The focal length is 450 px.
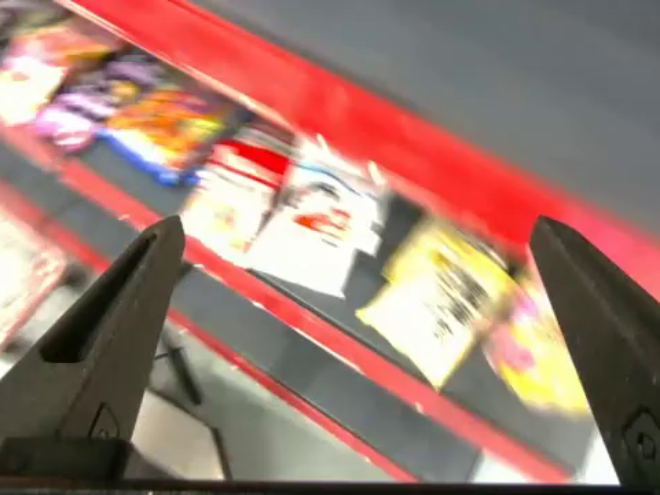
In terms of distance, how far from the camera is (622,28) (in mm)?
291

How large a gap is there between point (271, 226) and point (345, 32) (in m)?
0.414

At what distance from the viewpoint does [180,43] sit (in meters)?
0.277

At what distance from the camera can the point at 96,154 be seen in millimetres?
705

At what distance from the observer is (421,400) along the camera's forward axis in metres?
0.616

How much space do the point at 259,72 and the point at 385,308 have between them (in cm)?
41.7

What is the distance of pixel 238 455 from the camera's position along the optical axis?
3.383 feet

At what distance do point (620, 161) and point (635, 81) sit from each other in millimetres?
68

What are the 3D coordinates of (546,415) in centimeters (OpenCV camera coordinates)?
(28.7, 22.3, 60.7)

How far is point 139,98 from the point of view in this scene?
0.725 meters

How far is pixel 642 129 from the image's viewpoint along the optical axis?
249 mm

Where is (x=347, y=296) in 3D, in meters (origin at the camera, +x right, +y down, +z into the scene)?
(0.024, 0.068, 0.637)

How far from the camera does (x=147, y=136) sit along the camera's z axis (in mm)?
691

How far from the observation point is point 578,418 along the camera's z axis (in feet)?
2.014

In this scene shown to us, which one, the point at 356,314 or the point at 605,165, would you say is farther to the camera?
the point at 356,314

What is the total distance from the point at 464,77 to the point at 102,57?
739 mm

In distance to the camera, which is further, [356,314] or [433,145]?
[356,314]

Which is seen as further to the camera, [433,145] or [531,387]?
[531,387]

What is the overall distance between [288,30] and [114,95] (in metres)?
0.601

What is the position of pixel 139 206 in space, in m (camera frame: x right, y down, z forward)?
(-0.286, -0.061, 0.677)

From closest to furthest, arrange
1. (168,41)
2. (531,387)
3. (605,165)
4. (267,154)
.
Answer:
1. (605,165)
2. (168,41)
3. (531,387)
4. (267,154)

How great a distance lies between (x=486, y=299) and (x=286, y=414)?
630mm

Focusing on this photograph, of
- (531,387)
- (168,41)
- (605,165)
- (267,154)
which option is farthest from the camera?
(267,154)
